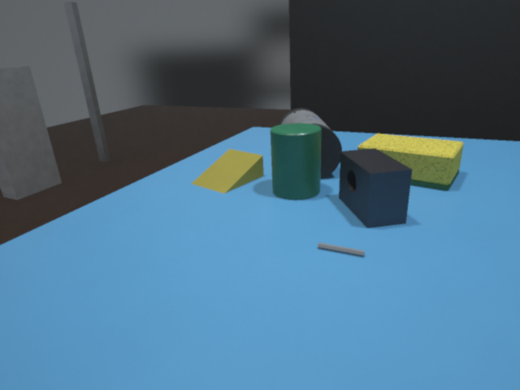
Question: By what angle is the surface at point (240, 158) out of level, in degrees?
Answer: 21

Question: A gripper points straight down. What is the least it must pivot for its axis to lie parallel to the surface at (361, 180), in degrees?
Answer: 0

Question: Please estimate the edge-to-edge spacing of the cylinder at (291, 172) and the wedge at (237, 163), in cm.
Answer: 3.5

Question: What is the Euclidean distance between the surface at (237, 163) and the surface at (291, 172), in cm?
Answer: 9.6

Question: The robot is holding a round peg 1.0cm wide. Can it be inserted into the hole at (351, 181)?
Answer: yes

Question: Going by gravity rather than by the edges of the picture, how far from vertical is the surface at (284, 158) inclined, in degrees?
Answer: 0

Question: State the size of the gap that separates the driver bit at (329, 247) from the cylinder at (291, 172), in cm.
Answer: 9.2

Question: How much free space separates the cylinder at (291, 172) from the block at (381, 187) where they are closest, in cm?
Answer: 2.2

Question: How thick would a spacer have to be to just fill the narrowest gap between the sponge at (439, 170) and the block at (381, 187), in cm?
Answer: 4.3

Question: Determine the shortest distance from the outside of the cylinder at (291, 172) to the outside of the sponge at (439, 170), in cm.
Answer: 5.6

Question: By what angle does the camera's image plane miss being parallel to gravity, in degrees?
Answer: 23

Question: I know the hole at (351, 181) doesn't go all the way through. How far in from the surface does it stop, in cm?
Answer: 0.7

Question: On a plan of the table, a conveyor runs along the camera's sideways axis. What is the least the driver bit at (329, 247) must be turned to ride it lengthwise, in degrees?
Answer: 25

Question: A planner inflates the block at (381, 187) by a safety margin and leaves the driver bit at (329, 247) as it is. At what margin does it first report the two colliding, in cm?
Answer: 4.2

